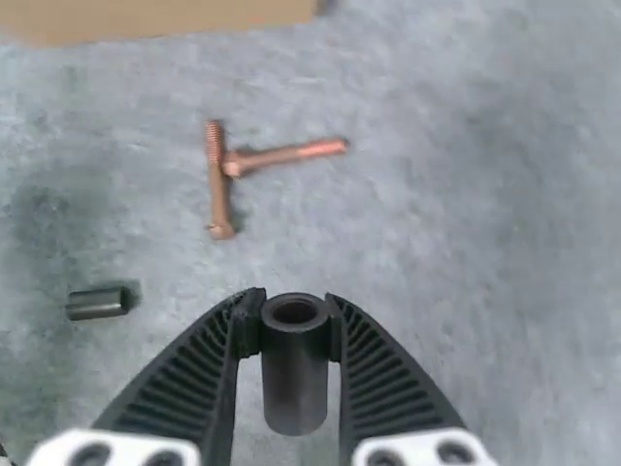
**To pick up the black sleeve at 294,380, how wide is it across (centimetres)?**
1.9 centimetres, roughly.

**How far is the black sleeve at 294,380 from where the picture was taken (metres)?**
Roughly 0.123 metres.

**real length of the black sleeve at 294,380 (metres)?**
close to 0.042 metres

